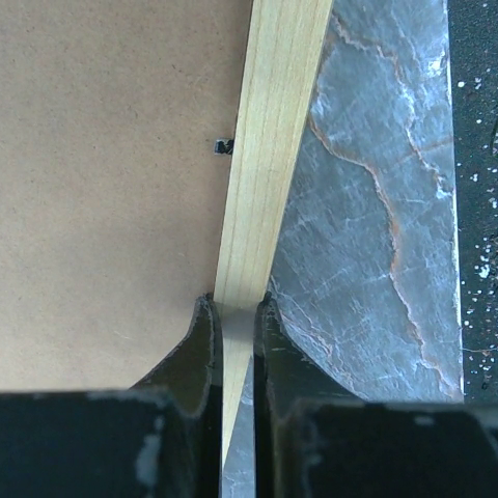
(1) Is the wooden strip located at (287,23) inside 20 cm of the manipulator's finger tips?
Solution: yes
